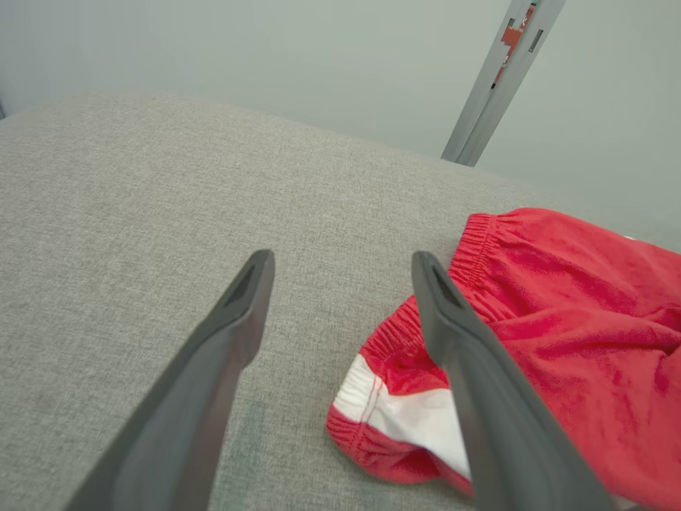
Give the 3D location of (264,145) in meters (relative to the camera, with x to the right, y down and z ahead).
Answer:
(-0.070, -0.102, 0.312)

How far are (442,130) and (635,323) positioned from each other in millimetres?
564

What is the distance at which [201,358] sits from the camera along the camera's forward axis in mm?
69

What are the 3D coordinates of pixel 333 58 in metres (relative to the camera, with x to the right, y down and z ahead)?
(-0.013, -0.353, 0.599)

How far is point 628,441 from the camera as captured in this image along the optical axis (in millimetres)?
146

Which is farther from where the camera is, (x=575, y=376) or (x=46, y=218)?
(x=46, y=218)

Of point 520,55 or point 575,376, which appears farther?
point 520,55

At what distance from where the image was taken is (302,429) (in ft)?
0.491

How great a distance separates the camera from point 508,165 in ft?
2.296

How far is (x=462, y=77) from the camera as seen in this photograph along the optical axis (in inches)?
23.63

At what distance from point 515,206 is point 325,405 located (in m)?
0.276

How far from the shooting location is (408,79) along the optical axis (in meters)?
0.610

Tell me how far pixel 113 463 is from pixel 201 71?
2.408 ft

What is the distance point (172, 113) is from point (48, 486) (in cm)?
31.4

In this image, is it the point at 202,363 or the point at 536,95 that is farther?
the point at 536,95

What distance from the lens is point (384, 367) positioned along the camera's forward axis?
6.11 inches

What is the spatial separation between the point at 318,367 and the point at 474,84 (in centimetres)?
62.2

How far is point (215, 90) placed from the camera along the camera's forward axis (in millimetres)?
654

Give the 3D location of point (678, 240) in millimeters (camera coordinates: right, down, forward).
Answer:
(384, -16, 384)

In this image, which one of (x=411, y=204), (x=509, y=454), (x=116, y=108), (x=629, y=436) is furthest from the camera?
(x=116, y=108)

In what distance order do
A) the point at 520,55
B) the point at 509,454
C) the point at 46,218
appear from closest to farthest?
1. the point at 509,454
2. the point at 46,218
3. the point at 520,55

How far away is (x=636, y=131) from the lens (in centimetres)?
63.0
